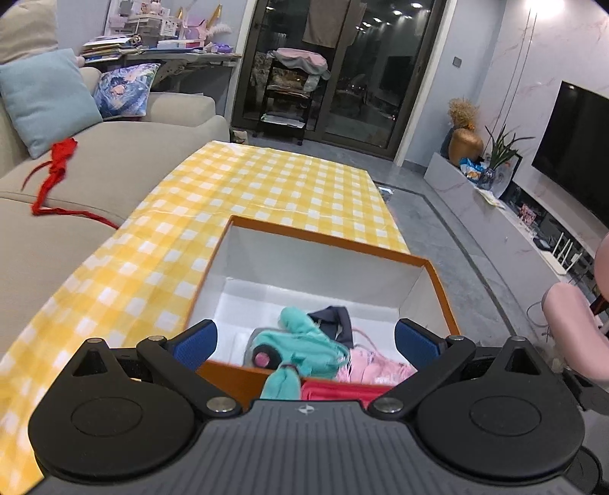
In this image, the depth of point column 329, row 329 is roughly 38.6 cm.
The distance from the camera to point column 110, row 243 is 41.4 cm.
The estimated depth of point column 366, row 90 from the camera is 230.8 cm.
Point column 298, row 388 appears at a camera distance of 18.3 cm.
